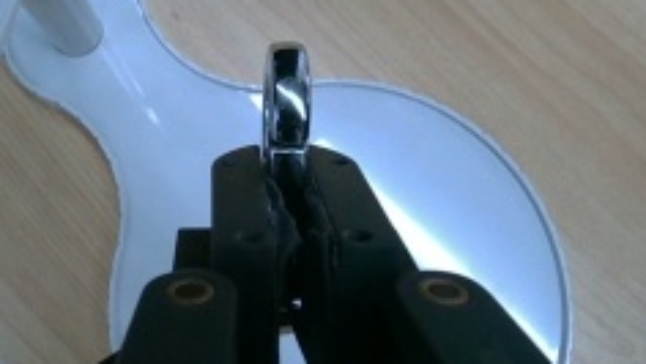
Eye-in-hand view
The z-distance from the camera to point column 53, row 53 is 0.22 metres.
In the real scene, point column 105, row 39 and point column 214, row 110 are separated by 0.05 metres, point to point.
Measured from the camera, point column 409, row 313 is 0.07 metres away.
